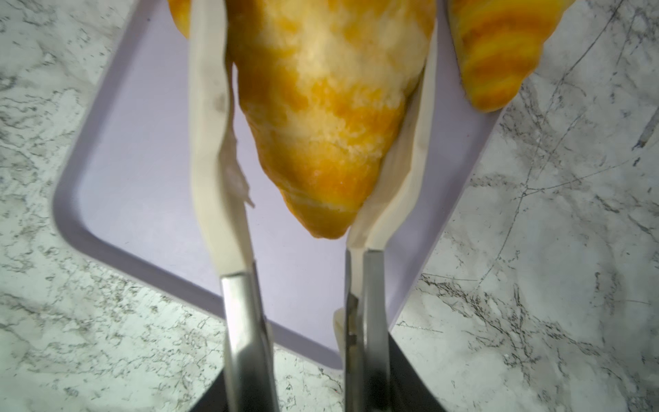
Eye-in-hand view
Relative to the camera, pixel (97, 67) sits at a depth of 16.8 centimeters.
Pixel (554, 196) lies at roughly 20.9 centimeters from the camera.
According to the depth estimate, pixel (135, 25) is 16.6 centimeters from the camera.
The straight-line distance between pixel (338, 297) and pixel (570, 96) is 26.1 centimeters.
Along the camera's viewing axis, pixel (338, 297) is 19.4 centimeters out.
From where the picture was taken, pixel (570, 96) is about 20.3 centimeters away.
